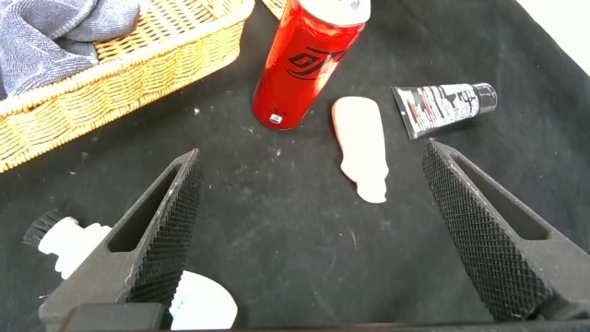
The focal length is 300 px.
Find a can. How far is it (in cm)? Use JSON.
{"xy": [300, 60], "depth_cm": 22.0}
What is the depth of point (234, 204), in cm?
26.7
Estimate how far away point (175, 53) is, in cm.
24.7
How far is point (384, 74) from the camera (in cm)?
39.5
